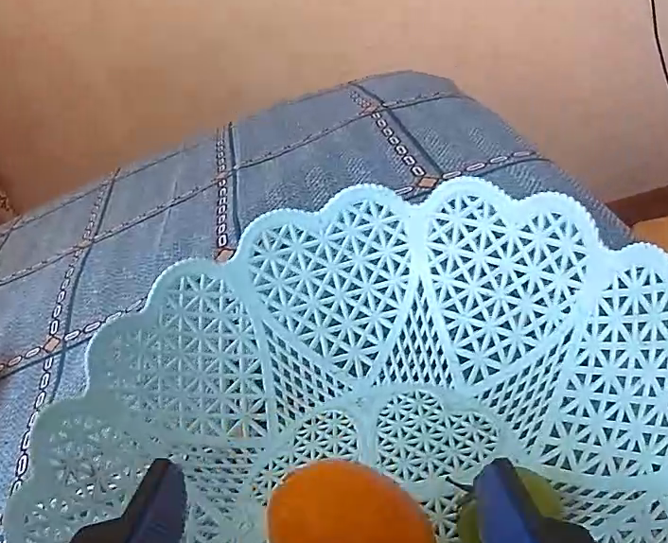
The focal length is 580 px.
Would the spot at pixel (41, 171) be farther from the viewpoint than the spot at pixel (395, 98)?
Answer: Yes.
Which is farther out, the spot at pixel (639, 539) or the spot at pixel (541, 197)?
Answer: The spot at pixel (541, 197).
I want to know how far the spot at pixel (94, 148) is from the camera. (Unit: cm)
Answer: ~115.3 centimeters.
What's the 3D distance the spot at pixel (94, 148) to the spot at pixel (460, 496), in cm?
Answer: ~117.4 centimeters.
Checking: how far is the spot at pixel (432, 93) from my camera right now, in cm?
Answer: ~45.1 centimeters.
how far the spot at pixel (639, 539) from the spot at pixel (541, 197)
(Unit: cm)
Answer: ~11.9 centimeters.
How far is the spot at pixel (460, 496) from me, looking through this camera, in cm?
Answer: ~17.4 centimeters.
How far off is the spot at pixel (395, 98) from the spot at pixel (432, 93), in cm?
Answer: ~3.0 centimeters.
